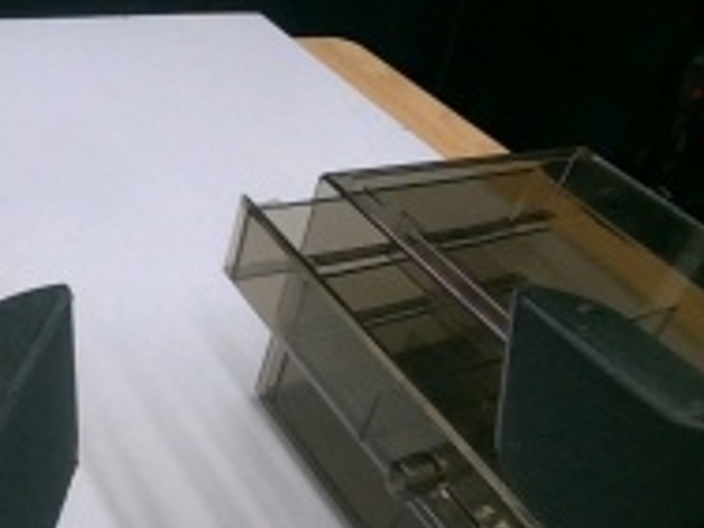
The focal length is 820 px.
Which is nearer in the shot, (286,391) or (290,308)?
(290,308)

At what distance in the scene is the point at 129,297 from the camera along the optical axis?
354mm

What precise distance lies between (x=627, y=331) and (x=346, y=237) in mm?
177

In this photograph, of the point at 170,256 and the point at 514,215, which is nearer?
the point at 514,215

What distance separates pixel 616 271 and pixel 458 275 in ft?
0.397

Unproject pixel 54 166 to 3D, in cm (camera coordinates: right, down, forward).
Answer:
(-16.2, -5.3, 42.6)

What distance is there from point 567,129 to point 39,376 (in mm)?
1796

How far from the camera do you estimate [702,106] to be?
1.814 metres

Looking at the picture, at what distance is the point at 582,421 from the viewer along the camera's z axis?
8.8 centimetres

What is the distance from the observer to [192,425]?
0.304 meters

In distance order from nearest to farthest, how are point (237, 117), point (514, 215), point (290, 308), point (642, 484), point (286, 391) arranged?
point (642, 484) → point (290, 308) → point (286, 391) → point (514, 215) → point (237, 117)

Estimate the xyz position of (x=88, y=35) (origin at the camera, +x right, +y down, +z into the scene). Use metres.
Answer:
(-0.197, -0.171, 0.589)

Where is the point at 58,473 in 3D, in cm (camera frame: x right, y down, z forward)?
(-3.3, 2.3, 8.6)

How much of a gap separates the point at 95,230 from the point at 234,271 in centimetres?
15.3

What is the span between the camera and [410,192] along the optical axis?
0.287 metres

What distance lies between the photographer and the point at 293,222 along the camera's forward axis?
272mm

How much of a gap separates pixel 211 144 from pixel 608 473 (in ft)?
1.444

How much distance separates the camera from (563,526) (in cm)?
9.1

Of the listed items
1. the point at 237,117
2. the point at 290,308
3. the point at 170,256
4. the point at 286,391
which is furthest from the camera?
the point at 237,117

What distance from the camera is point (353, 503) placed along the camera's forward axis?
285 mm

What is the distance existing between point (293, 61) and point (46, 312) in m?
0.591

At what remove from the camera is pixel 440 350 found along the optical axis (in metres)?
0.242
